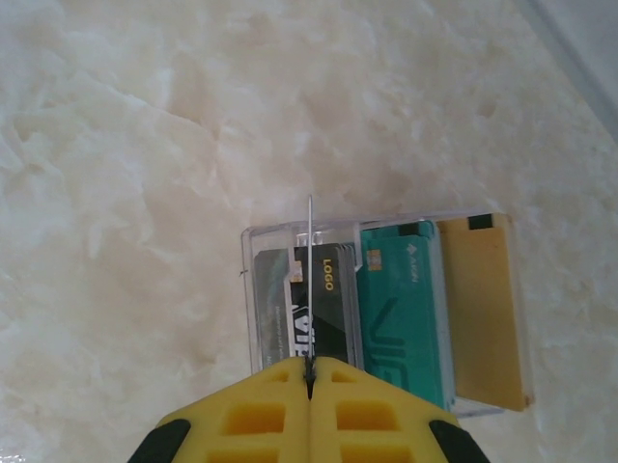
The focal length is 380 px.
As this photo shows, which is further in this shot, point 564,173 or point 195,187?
point 564,173

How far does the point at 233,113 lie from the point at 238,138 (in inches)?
0.61

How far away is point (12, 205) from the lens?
0.192m

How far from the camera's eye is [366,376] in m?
0.081

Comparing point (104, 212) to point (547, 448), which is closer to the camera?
point (104, 212)

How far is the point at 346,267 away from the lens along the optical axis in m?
0.184

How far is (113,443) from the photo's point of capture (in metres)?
0.195

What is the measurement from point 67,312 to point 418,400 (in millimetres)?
191

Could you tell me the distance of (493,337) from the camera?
18.1 centimetres

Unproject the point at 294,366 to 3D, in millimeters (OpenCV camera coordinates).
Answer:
(-3, 29, 85)

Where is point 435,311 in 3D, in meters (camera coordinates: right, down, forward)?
(0.059, 0.035, 0.177)

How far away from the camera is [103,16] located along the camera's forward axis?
0.693 ft

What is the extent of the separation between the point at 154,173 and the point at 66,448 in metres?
0.148

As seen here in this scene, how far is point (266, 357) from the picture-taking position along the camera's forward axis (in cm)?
21.3

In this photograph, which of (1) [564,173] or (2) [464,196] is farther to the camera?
(1) [564,173]

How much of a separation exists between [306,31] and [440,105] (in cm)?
10.6

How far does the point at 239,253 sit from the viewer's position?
0.725ft
